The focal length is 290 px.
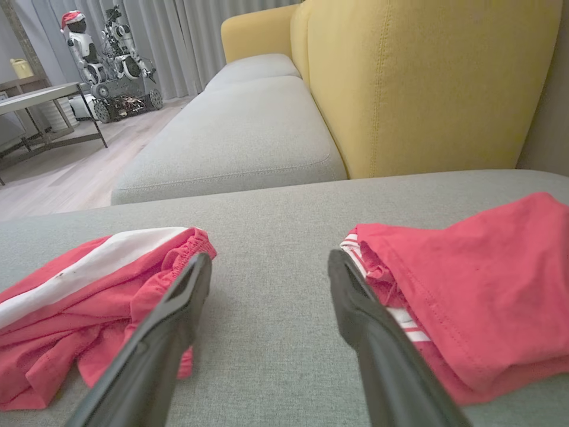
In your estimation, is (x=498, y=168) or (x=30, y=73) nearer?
(x=498, y=168)

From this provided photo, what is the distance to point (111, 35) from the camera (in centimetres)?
295.2

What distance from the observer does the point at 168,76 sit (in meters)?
3.529

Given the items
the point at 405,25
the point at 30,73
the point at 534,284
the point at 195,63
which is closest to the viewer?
the point at 534,284

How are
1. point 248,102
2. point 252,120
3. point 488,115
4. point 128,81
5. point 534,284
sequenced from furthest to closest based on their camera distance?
point 128,81 → point 248,102 → point 252,120 → point 488,115 → point 534,284

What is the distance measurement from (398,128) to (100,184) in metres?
1.617

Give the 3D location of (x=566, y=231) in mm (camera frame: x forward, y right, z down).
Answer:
(221, 209, 13)

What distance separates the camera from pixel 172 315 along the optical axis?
74 mm

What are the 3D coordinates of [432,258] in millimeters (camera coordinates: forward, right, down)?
(233, 115, 35)

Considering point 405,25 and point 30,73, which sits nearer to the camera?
point 405,25

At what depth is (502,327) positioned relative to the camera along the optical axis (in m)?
0.184

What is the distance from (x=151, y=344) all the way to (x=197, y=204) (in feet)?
1.337

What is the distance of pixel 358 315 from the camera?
0.265 feet

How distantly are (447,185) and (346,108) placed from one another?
320 millimetres

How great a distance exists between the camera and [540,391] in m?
0.183

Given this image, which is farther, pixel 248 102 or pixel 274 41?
pixel 274 41

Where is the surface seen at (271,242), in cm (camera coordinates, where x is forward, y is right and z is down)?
(33.3, -1.5, 3.4)

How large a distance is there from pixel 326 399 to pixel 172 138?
2.563ft

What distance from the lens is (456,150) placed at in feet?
1.844

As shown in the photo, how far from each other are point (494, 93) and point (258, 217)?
1.475 ft

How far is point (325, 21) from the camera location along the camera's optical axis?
2.955ft

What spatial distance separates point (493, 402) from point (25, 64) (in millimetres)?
3714

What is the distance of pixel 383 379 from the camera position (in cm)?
6.5
